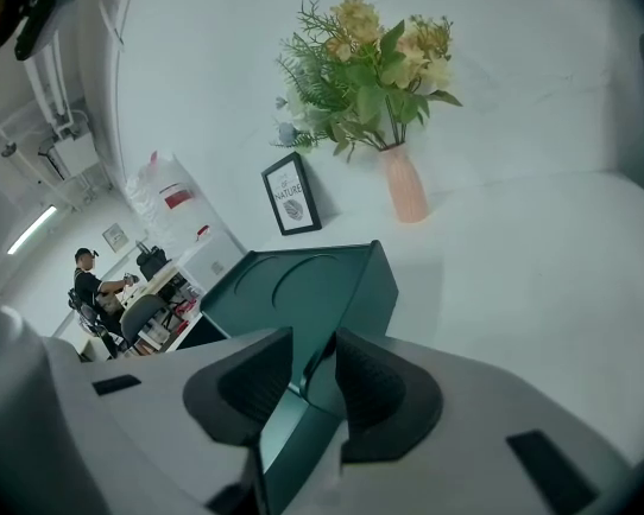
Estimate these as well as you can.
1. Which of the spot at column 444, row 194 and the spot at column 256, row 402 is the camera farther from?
The spot at column 444, row 194 sits farther back.
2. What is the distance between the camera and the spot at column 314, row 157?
I'd estimate 386 millimeters.
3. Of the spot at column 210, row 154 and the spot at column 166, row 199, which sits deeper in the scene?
The spot at column 166, row 199 is the farther one.
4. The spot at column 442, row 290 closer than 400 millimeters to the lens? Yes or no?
yes
